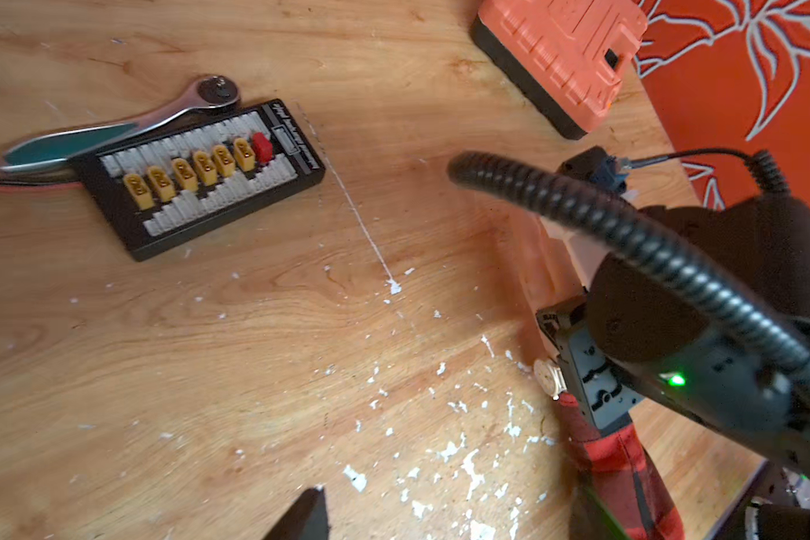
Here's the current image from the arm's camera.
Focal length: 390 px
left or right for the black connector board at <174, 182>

left

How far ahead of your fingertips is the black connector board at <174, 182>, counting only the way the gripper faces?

8 in

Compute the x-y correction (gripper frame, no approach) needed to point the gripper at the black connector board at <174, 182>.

7 in to the left, 1 in up

